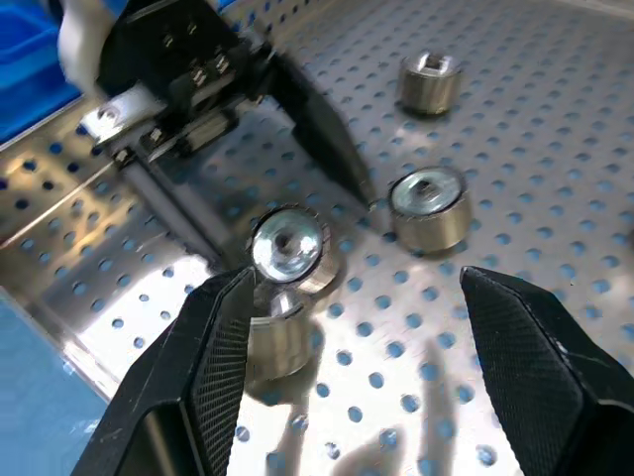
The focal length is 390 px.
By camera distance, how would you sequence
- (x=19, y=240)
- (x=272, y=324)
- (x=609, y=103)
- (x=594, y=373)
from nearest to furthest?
1. (x=594, y=373)
2. (x=272, y=324)
3. (x=19, y=240)
4. (x=609, y=103)

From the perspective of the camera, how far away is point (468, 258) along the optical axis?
0.589ft

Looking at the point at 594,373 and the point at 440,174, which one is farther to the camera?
the point at 440,174

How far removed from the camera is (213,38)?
0.14 m

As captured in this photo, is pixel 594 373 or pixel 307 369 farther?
pixel 307 369

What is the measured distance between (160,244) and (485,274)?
0.15m

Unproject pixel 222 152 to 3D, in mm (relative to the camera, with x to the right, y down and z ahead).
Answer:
(-51, -51, 222)

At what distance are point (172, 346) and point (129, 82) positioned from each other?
0.11 meters

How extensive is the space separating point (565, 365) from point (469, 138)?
186 mm

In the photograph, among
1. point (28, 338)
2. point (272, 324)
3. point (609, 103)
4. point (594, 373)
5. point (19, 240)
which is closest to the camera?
point (594, 373)

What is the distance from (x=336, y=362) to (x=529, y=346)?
95 millimetres

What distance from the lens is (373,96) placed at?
24.8 cm

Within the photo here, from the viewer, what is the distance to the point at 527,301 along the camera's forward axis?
0.07 meters

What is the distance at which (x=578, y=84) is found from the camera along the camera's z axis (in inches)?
9.69

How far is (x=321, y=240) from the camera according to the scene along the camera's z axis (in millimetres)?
161

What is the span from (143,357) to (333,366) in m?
0.10

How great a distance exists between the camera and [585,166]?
207 millimetres

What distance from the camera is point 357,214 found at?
0.20 m

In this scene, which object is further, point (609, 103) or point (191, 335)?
point (609, 103)

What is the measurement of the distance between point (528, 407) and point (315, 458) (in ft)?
0.30

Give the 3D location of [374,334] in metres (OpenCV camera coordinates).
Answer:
(0.026, 0.039, 0.162)

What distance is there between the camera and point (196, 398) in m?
0.06

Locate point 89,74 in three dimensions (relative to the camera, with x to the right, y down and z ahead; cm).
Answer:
(-8.2, -6.1, 14.1)
